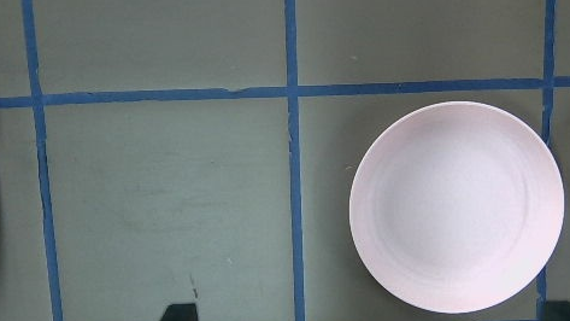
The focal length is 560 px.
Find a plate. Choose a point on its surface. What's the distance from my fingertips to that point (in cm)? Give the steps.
Where the fingertips would meet: pixel (367, 315), depth: about 15.9 cm
Plate: pixel (456, 208), depth: about 53.3 cm
Ahead = object depth - fingertip depth = 53.3 - 15.9 = 37.4 cm
Right of the fingertips: about 11.1 cm
Down from the fingertips: about -1.1 cm
Distance = sqrt(ahead^2 + right^2 + down^2) = sqrt(37.4^2 + 11.1^2 + (-1.1)^2) = 39.0 cm
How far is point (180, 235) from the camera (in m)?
0.540
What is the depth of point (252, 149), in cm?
52.8
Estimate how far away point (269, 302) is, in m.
0.551
